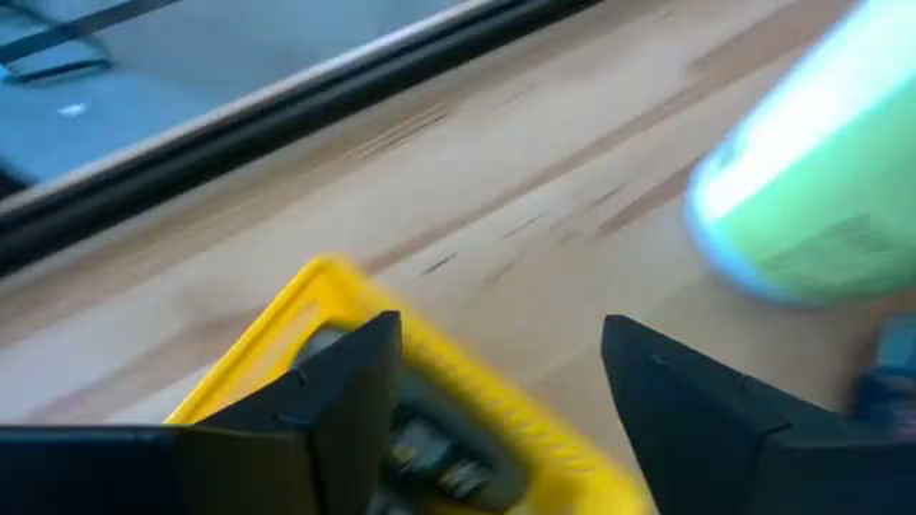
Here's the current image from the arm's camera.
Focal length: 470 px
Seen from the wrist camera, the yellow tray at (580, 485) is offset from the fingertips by 0.036 metres to the right.
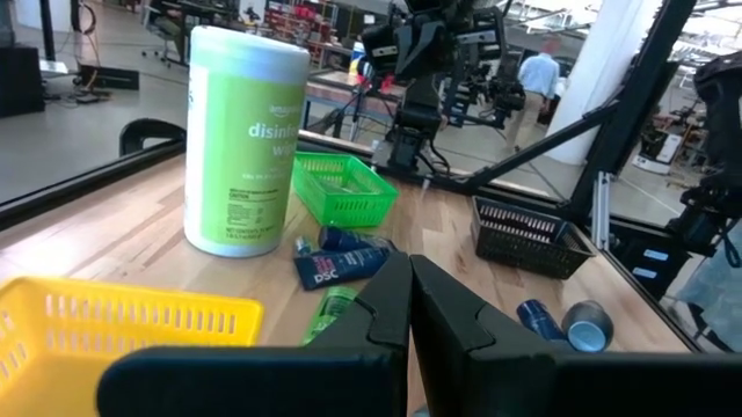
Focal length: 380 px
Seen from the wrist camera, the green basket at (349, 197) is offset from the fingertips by 0.042 metres to the left.
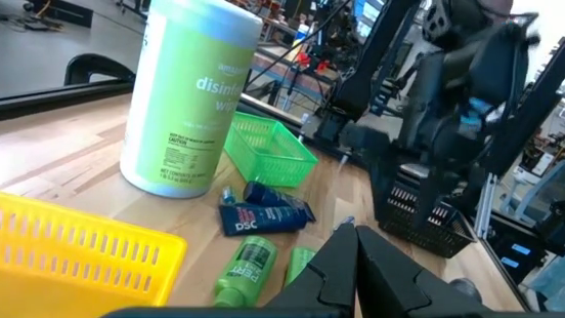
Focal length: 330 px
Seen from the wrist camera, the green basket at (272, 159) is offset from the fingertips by 0.085 metres to the left.
